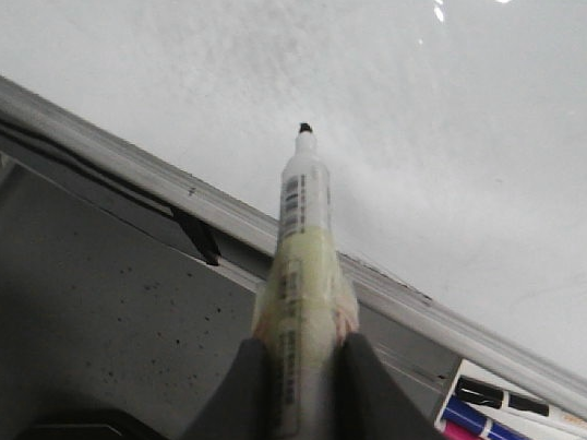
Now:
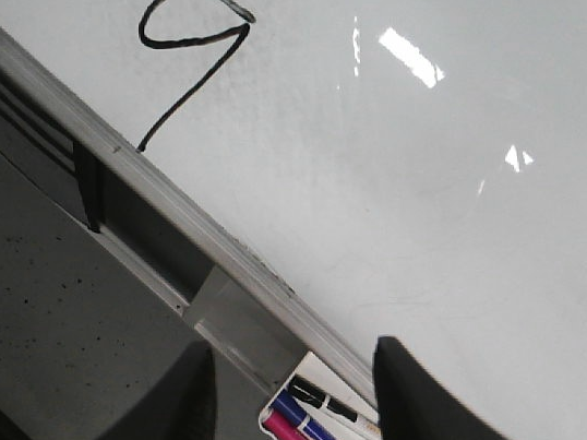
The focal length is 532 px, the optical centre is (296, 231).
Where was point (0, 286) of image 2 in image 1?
[152, 333]
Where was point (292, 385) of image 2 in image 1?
[460, 389]
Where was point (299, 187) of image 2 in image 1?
[403, 176]
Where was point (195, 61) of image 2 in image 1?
[244, 68]
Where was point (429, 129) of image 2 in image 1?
[558, 51]
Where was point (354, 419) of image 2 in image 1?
[545, 413]
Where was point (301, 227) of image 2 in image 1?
[420, 222]
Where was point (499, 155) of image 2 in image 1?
out of view
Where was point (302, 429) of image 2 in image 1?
[487, 436]
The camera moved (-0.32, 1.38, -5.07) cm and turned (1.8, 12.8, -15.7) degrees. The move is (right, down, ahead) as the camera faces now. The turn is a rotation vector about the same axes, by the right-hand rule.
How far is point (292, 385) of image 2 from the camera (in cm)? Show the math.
Match in image 1: (460, 389)
Lens distortion: small
With the camera's turn undone = (460, 389) rotated by (-1.8, -12.8, 15.7) degrees = (290, 423)
Shift in y = 423 - 385 = 38 px
Pixels from centre = 423 - 231 = 192 px
Depth = (focal length * move down - pixels from centre * move ahead) / shift = (532 * 1.38 - 192 * (-5.07)) / 38 = (734.16 - (-973.44)) / 38 = 1707.6 / 38 = 44.9 cm
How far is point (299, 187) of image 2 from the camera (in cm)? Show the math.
Match in image 1: (403, 176)
Lens distortion: small
With the camera's turn undone = (403, 176) rotated by (-1.8, -12.8, 15.7) degrees = (292, 208)
Shift in y = 208 - 187 = 21 px
Pixels from centre = 208 - 231 = -23 px
Depth = (focal length * move down - pixels from centre * move ahead) / shift = (532 * 1.38 - (-23) * (-5.07)) / 21 = (734.16 - 116.61) / 21 = 617.55 / 21 = 29.4 cm
